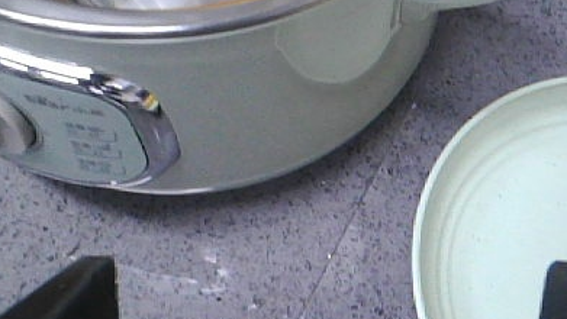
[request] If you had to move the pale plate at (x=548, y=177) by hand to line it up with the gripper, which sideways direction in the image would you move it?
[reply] Left
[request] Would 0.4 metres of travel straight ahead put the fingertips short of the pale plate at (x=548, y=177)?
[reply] No
